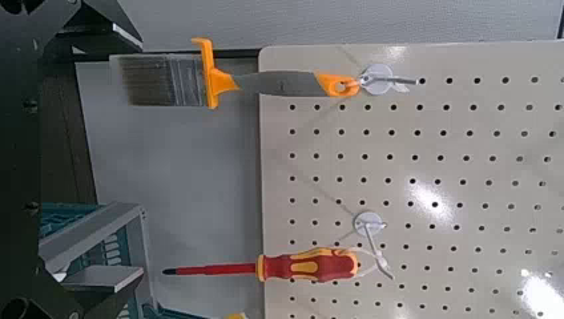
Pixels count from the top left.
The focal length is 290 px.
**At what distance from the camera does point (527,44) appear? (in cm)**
29.6 centimetres

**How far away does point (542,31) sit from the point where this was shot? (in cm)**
32.4 centimetres

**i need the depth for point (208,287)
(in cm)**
44.4 centimetres

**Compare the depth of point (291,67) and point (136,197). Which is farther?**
point (136,197)

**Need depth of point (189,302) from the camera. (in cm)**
45.5 centimetres

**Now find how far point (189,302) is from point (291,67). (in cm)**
38.8 centimetres

